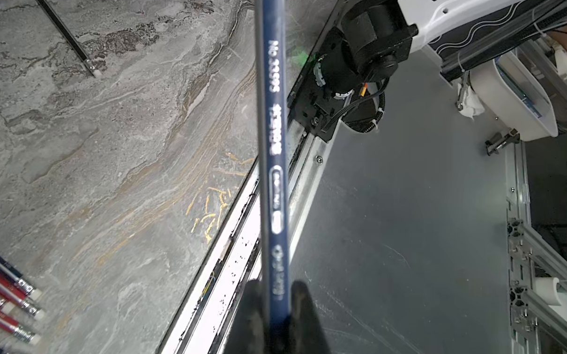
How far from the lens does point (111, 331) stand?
0.278 metres

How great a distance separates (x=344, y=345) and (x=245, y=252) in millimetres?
153

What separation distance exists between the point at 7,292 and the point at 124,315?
0.278ft

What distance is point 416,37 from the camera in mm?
345

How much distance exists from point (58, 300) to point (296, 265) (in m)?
0.221

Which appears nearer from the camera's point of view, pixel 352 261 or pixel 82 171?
pixel 82 171

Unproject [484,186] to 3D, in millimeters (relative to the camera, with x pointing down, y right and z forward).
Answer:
(13, 393, 627)

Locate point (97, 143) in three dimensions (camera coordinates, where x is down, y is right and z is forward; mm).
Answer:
(-31, -175, 294)

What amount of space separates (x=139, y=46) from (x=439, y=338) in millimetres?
521

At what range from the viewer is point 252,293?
9.2cm

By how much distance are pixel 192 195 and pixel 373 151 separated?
0.283 m

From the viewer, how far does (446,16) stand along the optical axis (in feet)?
1.096

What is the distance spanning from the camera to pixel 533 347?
22.63 inches

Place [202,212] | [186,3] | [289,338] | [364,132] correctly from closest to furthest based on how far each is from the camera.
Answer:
1. [289,338]
2. [202,212]
3. [186,3]
4. [364,132]

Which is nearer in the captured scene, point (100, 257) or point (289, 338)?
point (289, 338)

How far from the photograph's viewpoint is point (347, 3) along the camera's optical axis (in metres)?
0.549

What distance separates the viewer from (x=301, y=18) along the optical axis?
474mm

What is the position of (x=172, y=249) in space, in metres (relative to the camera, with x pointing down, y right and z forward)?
(0.062, -0.106, 0.312)

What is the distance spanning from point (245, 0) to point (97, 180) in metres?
0.299

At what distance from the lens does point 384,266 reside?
1.455 feet

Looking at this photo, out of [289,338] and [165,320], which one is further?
[165,320]

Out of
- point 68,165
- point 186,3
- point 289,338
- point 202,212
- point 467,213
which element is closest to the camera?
point 289,338

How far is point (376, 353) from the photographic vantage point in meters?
0.406
